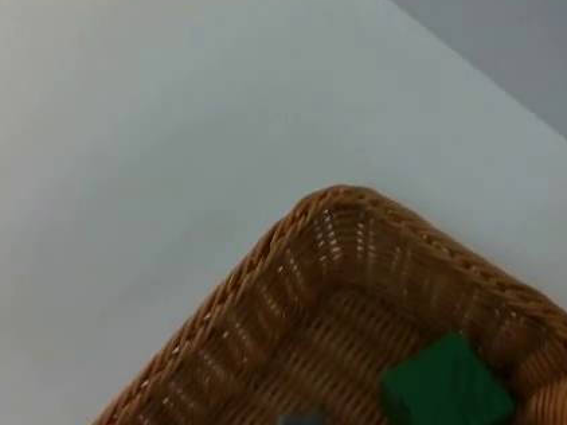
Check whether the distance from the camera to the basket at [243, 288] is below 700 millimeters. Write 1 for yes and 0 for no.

1

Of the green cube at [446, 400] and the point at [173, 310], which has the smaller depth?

the green cube at [446, 400]

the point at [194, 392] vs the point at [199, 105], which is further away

the point at [199, 105]

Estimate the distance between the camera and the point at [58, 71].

619 millimeters

